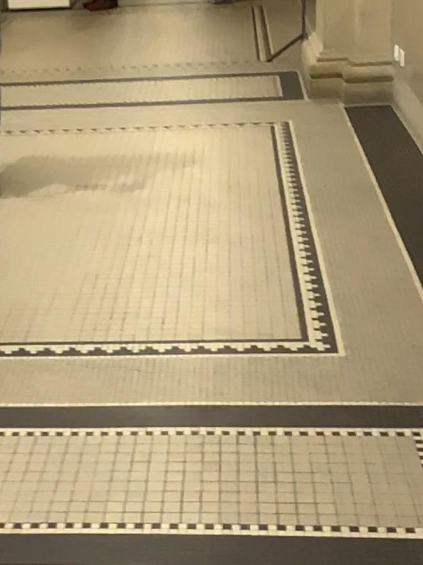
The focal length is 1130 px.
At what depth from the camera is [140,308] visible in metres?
3.74

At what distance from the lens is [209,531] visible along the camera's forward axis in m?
2.60

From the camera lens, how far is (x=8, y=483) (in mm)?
2786

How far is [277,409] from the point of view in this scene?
312 centimetres

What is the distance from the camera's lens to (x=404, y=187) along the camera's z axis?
4864 millimetres

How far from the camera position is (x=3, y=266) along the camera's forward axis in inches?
162

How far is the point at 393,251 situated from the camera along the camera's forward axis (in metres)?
4.18

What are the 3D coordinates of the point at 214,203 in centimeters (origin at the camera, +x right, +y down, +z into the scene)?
(1, -33, 472)

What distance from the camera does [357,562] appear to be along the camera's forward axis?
2.48m

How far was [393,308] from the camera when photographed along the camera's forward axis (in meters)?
3.72
